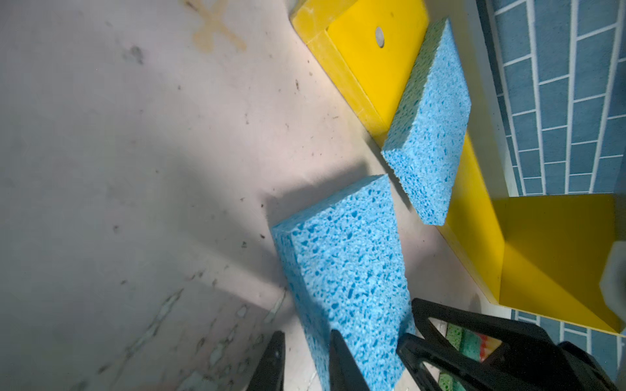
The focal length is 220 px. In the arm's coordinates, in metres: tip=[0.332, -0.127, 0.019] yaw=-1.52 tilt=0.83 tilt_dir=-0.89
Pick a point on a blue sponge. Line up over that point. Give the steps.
Blue sponge: pixel (422, 148)
Spot straight below the gripper: (288, 331)
Offset right in the image ≈ 0.082 m
Offset up in the image ≈ 0.088 m
Image right, in the arm's axes = (cos(yaw), sin(yaw)) = (cos(-1.52), sin(-1.52)) = (0.051, -0.999)
Image up, in the arm's axes = (-sin(yaw), cos(yaw)) = (0.999, 0.051)
Move = offset right · image right + offset up · image up = 0.082 · (0.051, -0.999) + 0.088 · (0.999, 0.051) = (0.092, -0.077) m
Goal = tip + move = (0.332, -0.127) + (0.092, -0.077) = (0.424, -0.204) m
Distance to move = √(0.092² + (-0.077)²) = 0.120 m
Lined up before moving (within 0.02 m)? 0.120 ≥ 0.02, so no
